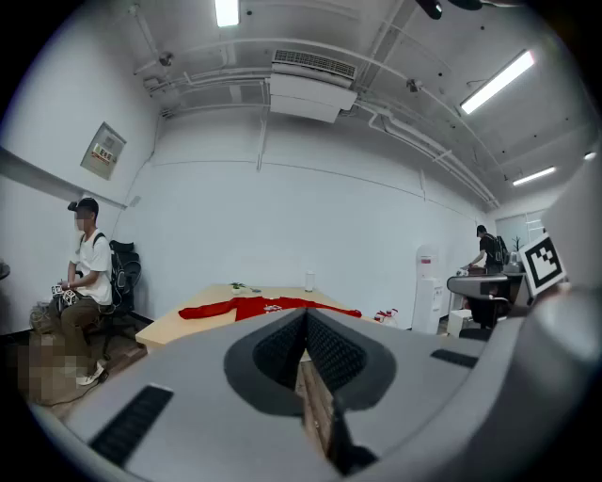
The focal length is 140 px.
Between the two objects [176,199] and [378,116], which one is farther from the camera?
[378,116]

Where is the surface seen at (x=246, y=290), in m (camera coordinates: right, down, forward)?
(-0.461, 0.412, 1.071)

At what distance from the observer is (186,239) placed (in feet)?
4.255

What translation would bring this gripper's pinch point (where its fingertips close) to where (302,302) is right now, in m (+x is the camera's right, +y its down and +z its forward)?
(-0.017, 0.353, 0.761)

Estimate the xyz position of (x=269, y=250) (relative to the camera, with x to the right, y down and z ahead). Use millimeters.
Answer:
(-355, 115, 1445)

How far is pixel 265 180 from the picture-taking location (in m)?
1.520

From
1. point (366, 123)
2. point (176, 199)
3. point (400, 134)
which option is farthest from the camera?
point (366, 123)

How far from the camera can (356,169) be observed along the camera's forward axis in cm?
175.5

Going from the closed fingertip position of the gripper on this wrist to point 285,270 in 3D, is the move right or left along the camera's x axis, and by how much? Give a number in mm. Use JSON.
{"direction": "left", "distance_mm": 198}

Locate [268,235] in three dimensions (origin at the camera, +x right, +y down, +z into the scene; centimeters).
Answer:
(-36.9, -4.2, 145.9)

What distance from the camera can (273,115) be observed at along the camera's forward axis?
5.419 feet

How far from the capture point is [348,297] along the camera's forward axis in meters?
1.533

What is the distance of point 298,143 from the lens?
1653mm

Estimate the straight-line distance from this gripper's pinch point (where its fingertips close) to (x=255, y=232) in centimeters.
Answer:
143.3

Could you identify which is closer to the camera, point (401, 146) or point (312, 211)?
point (312, 211)

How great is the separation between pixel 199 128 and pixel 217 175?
95.9 cm

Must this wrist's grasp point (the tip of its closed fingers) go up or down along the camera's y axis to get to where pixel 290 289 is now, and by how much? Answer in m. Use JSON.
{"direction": "down", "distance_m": 0.414}

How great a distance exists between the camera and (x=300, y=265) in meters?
1.482

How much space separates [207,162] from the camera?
142.0cm

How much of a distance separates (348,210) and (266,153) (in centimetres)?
122.3

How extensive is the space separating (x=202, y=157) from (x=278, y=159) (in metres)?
0.980

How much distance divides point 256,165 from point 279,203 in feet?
1.877

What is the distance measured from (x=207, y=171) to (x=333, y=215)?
1598 millimetres

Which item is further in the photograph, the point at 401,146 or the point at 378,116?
the point at 401,146

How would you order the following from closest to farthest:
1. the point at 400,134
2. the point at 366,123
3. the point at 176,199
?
the point at 176,199 < the point at 400,134 < the point at 366,123

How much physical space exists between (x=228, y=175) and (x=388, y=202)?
2.094 meters

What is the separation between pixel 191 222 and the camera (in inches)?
52.12
